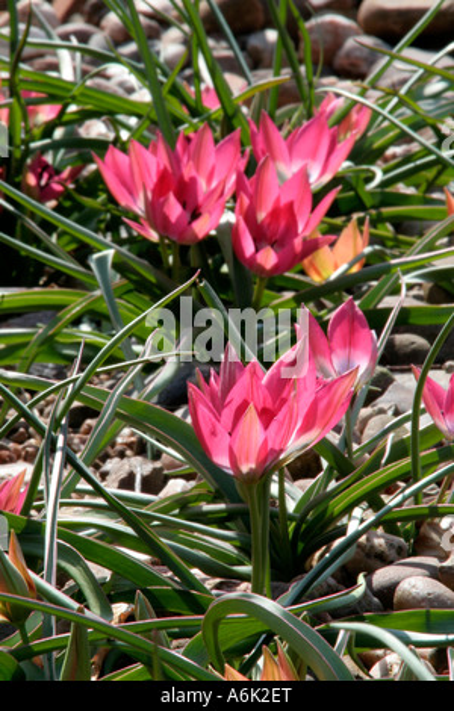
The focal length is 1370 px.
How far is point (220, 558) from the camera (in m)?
0.55
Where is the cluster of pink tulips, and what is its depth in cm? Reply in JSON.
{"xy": [221, 173], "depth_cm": 71.4}
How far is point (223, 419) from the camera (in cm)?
48.1
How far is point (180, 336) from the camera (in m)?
0.70
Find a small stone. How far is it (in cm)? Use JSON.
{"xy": [398, 575], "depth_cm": 55.3}
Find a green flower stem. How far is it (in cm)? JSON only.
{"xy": [258, 531], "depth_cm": 48.9}
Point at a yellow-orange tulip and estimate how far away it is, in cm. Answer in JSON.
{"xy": [338, 253], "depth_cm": 76.2}
